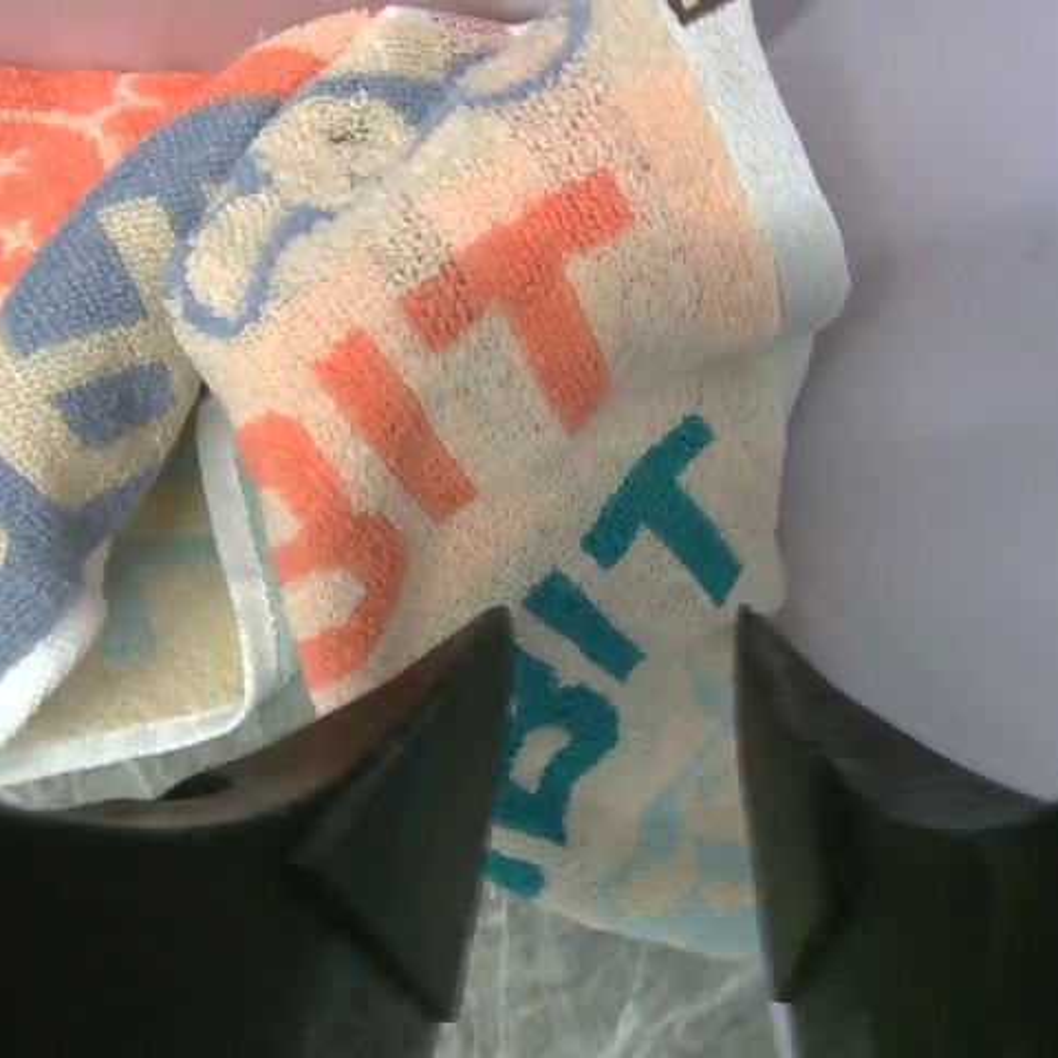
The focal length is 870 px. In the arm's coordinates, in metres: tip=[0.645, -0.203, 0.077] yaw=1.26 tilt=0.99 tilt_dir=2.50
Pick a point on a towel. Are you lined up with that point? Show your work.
Towel: pixel (492, 285)
Spot straight below the gripper: (583, 624)
Gap right in the picture ≈ -0.028 m
Gap up in the picture ≈ 0.051 m
Picture right, in the arm's axes = (cos(yaw), sin(yaw)) = (cos(1.26), sin(1.26)) = (0.306, 0.952)
Picture up, in the arm's axes = (-sin(yaw), cos(yaw)) = (-0.952, 0.306)
Move = gap right × picture right + gap up × picture up = -0.028 × (0.306, 0.952) + 0.051 × (-0.952, 0.306) = (-0.057, -0.011) m
Goal = tip + move = (0.645, -0.203) + (-0.057, -0.011) = (0.588, -0.214) m
Length of the move = √((-0.057)² + (-0.011)²) = 0.058 m
Lined up (within 0.02 m)? 0.058 ≥ 0.02, so no
